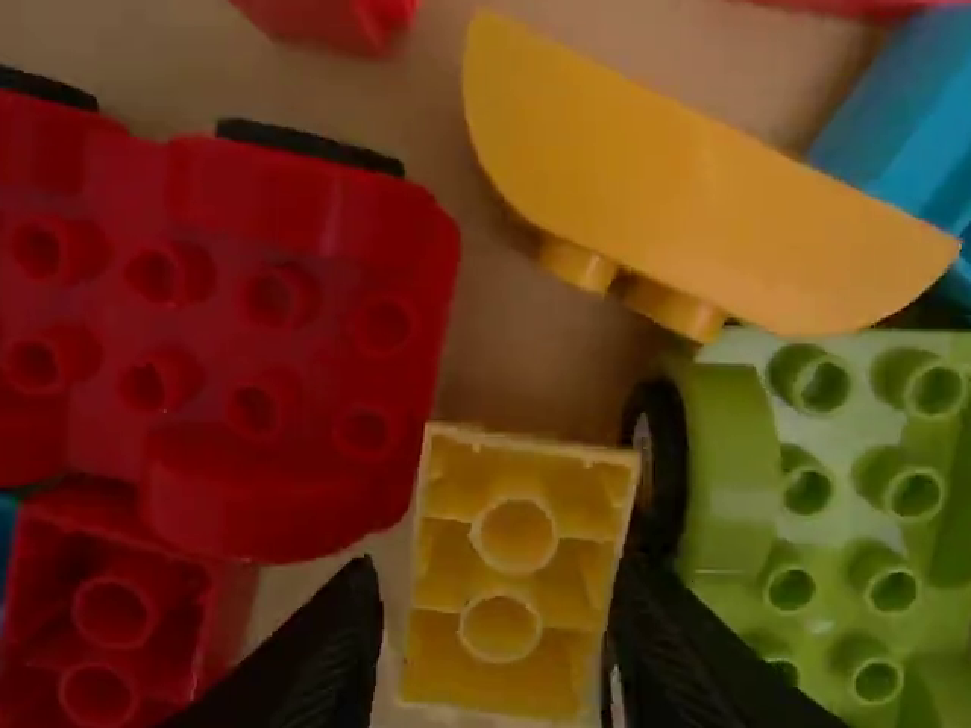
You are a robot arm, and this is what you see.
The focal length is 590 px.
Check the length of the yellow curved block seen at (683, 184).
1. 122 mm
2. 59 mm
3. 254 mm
2
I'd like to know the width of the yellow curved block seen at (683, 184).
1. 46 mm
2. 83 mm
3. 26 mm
3
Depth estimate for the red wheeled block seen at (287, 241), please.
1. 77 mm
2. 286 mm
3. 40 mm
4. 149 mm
1
